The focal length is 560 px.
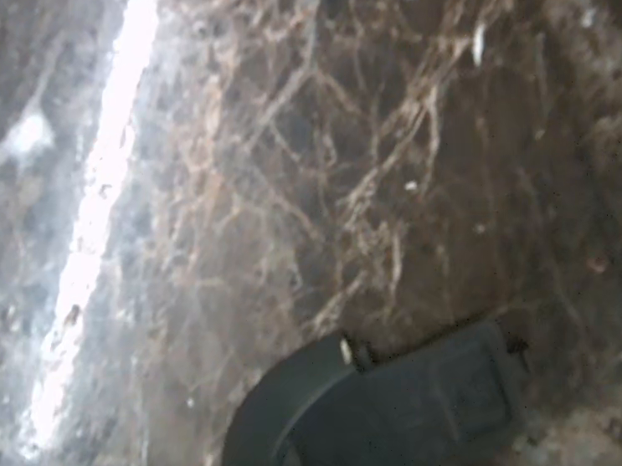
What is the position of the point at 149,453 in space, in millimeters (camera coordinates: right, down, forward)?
(-28, 35, 98)

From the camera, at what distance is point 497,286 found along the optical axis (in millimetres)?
92

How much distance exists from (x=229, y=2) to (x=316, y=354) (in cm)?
5.4

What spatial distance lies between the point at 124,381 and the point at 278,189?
0.040 metres

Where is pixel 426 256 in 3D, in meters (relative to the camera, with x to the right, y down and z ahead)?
(0.019, 0.003, 0.091)

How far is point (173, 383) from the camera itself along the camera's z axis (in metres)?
0.096

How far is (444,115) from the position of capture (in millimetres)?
88

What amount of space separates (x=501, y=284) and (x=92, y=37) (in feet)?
0.245

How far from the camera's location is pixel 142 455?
0.098m

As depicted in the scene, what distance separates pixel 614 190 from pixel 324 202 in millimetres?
46

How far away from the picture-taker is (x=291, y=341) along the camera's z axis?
9.4 cm

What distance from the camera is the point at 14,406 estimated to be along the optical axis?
0.097 m

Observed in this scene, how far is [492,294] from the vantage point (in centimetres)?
9.2

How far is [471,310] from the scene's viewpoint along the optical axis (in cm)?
9.3

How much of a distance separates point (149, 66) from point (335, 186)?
0.112ft

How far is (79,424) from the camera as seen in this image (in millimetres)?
97

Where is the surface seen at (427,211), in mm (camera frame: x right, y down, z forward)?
(19, -3, 90)

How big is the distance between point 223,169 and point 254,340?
27 millimetres
